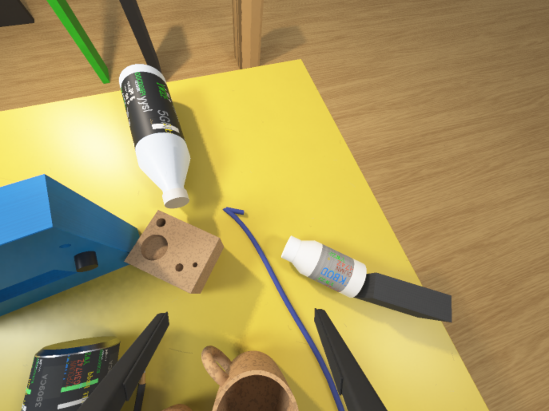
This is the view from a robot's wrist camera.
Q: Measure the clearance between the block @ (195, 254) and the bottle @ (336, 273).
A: Approx. 7.5 cm
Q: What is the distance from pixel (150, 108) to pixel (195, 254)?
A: Approx. 19.9 cm
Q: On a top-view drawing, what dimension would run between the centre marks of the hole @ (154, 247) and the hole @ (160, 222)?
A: Approx. 2.8 cm
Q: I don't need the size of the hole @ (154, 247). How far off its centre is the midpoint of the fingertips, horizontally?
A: Approx. 11.2 cm
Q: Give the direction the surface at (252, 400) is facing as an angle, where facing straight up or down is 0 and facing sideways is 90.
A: Approx. 0°
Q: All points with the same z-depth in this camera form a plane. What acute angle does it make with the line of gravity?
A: Approx. 68°
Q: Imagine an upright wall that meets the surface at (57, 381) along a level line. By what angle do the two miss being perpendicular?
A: Approx. 11°
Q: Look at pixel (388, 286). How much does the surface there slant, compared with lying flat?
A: Approx. 0°
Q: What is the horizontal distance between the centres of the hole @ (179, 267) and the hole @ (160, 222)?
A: Approx. 5.5 cm
